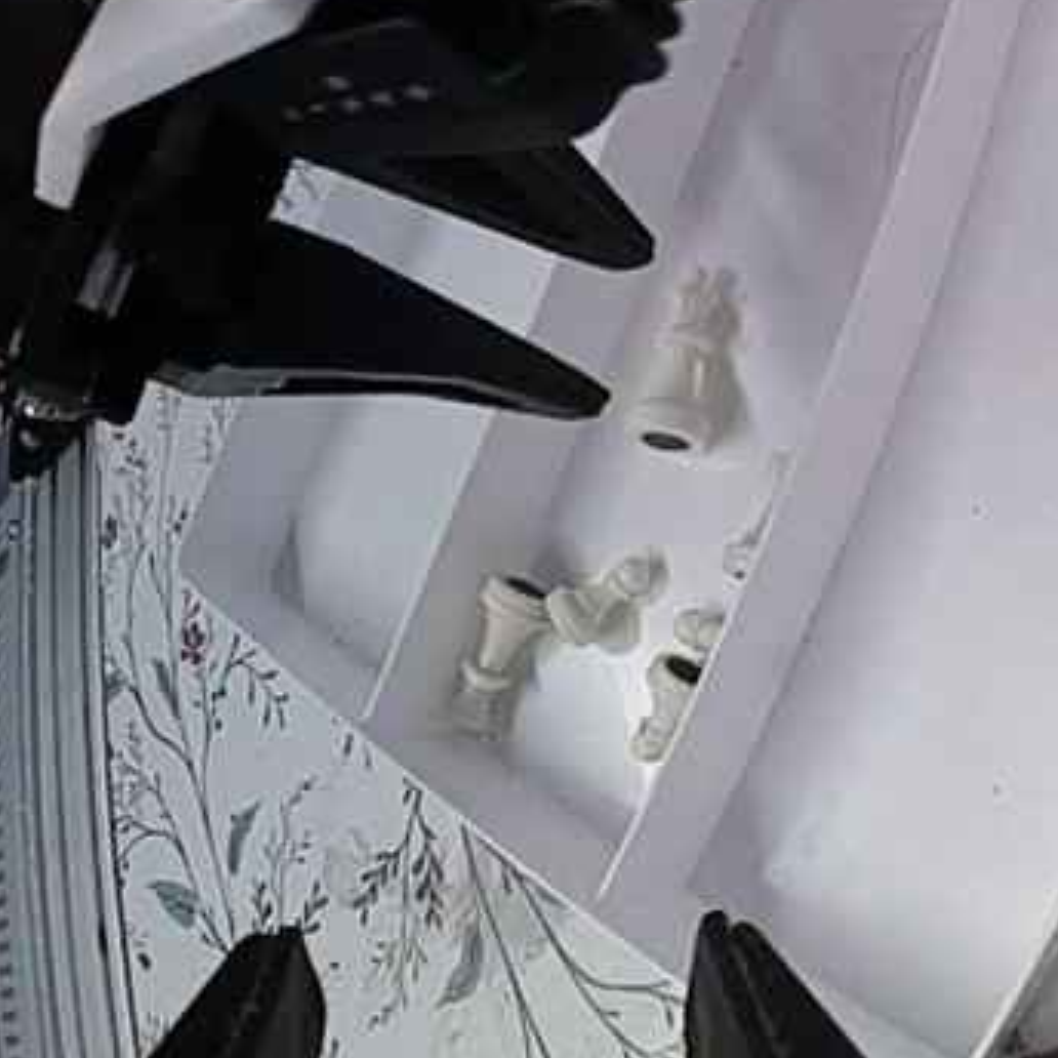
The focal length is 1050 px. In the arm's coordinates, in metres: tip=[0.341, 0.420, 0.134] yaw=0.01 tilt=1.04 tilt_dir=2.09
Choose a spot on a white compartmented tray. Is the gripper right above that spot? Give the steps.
White compartmented tray: at (979, 124)
Where the gripper would land: (904, 893)
Error right in the image ≈ 0.048 m
Error up in the image ≈ 0.156 m
Image right, in the arm's axes = (cos(yaw), sin(yaw)) = (cos(0.01), sin(0.01)) = (1.000, 0.010)
Image up, in the arm's axes = (-sin(yaw), cos(yaw)) = (-0.010, 1.000)
Move = error right × image right + error up × image up = 0.048 × (1.000, 0.010) + 0.156 × (-0.010, 1.000) = (0.046, 0.156) m
Target = tip + move = (0.341, 0.420) + (0.046, 0.156) = (0.387, 0.576) m
Length of the move = √(0.046² + 0.156²) = 0.163 m
Lined up (within 0.02 m)? 0.163 ≥ 0.02, so no
